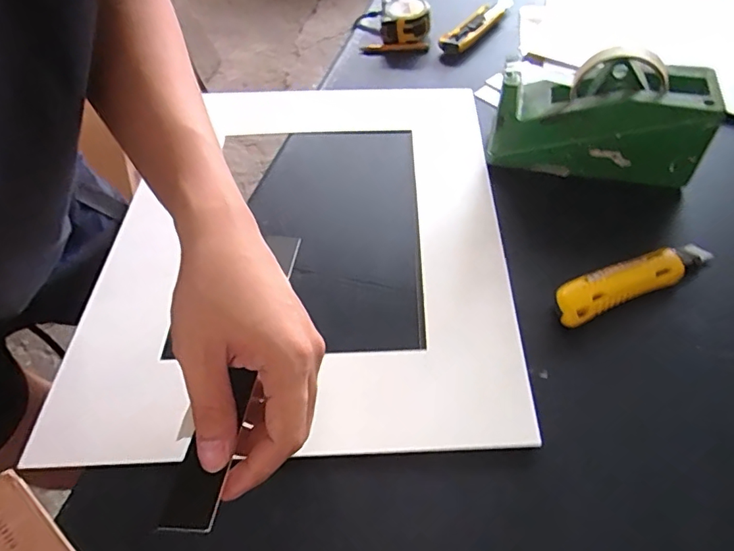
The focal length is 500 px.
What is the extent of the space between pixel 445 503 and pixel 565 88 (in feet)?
1.271

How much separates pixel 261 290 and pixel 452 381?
180mm

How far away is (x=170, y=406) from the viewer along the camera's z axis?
16.34 inches

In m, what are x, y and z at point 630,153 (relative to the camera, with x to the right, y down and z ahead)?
(0.254, -0.117, 0.459)

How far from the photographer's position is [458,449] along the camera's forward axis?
343mm

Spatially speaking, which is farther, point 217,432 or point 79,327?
point 79,327

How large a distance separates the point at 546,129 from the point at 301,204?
0.259 meters

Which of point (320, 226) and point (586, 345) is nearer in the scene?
point (586, 345)

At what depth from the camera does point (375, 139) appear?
557 mm

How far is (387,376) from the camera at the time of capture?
388 millimetres

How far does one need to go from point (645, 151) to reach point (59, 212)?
1.603ft

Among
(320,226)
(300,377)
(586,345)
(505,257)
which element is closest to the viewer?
(300,377)

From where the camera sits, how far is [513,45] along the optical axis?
2.247ft

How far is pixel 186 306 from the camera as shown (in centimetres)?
26.5

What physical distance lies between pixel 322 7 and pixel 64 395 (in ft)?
7.905

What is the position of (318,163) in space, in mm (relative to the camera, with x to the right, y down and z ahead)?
(-53, -123, 556)

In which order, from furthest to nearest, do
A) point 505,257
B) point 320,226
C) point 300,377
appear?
1. point 320,226
2. point 505,257
3. point 300,377

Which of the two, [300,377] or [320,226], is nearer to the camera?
[300,377]

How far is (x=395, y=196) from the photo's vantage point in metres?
0.504

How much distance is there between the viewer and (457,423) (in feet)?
1.161

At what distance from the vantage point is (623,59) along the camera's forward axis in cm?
42.2

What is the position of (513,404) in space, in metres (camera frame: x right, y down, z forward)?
(0.107, 0.094, 0.356)

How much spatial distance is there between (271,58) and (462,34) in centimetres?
157.0
